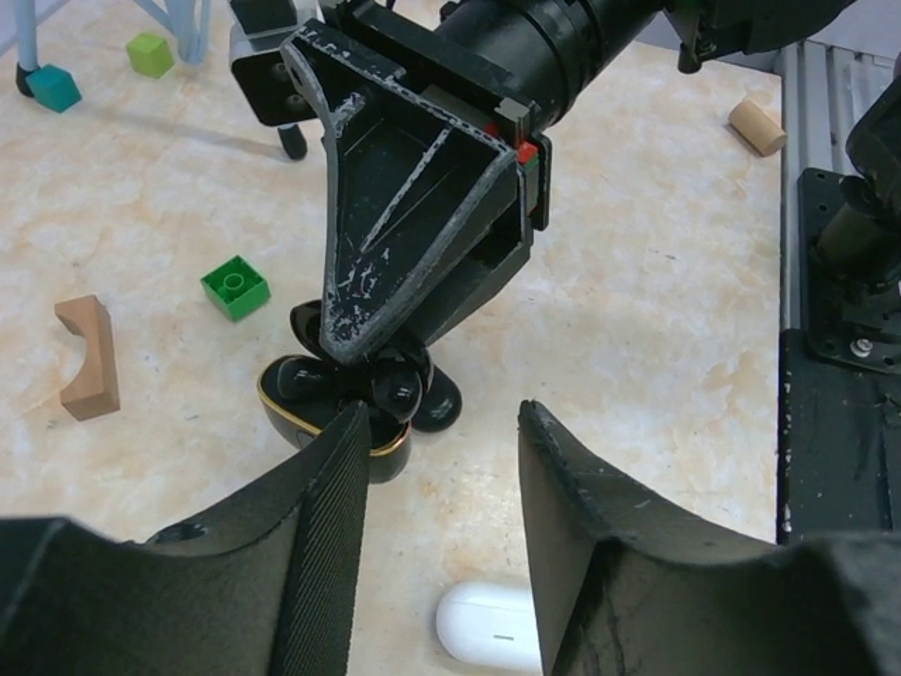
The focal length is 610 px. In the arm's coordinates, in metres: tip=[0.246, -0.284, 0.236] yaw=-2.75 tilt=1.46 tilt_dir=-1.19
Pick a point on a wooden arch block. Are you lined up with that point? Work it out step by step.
Wooden arch block: at (93, 390)
Spot straight below the gripper: (432, 597)
Gap right in the picture ≈ -0.201 m
Gap up in the picture ≈ 0.106 m
Picture right, in the arm's axes = (cos(yaw), sin(yaw)) = (cos(-2.75), sin(-2.75)) = (-0.924, -0.382)
Picture up, in the arm's axes = (-sin(yaw), cos(yaw)) = (0.382, -0.924)
Move = gap right * picture right + gap up * picture up = -0.201 * (-0.924, -0.382) + 0.106 * (0.382, -0.924) = (0.226, -0.021) m
Target = tip + move = (0.246, -0.284) + (0.226, -0.021) = (0.472, -0.305) m
Distance to move = sqrt(0.226^2 + (-0.021)^2) = 0.227 m
Lined up (within 0.02 m)? 0.227 >= 0.02, so no
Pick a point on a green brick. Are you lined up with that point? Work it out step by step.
Green brick: at (234, 285)
Spot straight below the gripper: (432, 597)
Gap right in the picture ≈ -0.139 m
Gap up in the picture ≈ 0.196 m
Picture right, in the arm's axes = (cos(yaw), sin(yaw)) = (cos(-2.75), sin(-2.75)) = (-0.924, -0.382)
Picture up, in the arm's axes = (-sin(yaw), cos(yaw)) = (0.382, -0.924)
Move = gap right * picture right + gap up * picture up = -0.139 * (-0.924, -0.382) + 0.196 * (0.382, -0.924) = (0.203, -0.128) m
Target = tip + move = (0.246, -0.284) + (0.203, -0.128) = (0.449, -0.412) m
Distance to move = sqrt(0.203^2 + (-0.128)^2) = 0.240 m
Lined up (within 0.02 m)? 0.240 >= 0.02, so no
